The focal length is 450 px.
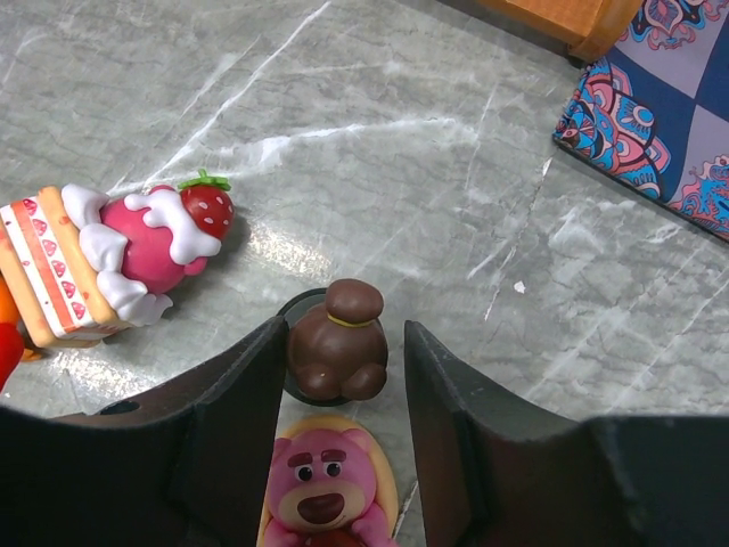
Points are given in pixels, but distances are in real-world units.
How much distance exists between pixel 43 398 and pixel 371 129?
170 mm

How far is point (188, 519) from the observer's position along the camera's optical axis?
0.070m

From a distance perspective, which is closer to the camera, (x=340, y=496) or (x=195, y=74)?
(x=340, y=496)

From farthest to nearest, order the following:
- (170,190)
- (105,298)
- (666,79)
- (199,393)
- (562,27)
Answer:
(666,79) > (562,27) > (170,190) > (105,298) > (199,393)

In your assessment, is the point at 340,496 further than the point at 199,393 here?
Yes

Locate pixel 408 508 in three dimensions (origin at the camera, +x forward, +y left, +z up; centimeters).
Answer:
(17.6, -1.8, -9.3)

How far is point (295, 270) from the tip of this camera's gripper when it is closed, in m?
0.045

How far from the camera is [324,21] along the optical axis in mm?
198

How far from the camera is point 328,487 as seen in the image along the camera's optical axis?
0.140 meters

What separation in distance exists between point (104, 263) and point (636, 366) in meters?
0.211

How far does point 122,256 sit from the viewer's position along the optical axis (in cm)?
14.2

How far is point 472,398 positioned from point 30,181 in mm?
192

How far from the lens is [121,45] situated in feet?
0.619

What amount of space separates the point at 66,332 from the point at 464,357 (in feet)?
0.469

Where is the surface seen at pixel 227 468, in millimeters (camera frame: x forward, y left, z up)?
(82, 25, -36)

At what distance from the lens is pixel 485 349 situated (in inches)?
7.36

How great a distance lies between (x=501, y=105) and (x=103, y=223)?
0.169 metres

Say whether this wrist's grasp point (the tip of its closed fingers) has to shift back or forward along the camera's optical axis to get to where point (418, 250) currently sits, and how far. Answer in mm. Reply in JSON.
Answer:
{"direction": "forward", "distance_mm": 40}

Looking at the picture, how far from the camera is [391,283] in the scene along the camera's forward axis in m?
0.187

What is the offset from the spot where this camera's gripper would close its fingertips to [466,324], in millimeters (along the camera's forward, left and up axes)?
(38, -49, -2)

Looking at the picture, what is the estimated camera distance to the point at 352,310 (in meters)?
0.117

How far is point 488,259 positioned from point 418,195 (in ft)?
0.133

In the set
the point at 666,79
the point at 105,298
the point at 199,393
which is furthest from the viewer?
the point at 666,79

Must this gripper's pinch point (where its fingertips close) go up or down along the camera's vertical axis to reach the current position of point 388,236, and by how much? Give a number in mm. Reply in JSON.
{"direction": "up", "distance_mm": 35}

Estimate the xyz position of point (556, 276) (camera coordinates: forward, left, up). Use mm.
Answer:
(194, -84, 0)

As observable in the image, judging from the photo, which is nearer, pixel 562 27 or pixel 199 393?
pixel 199 393

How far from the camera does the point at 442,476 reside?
7.5cm
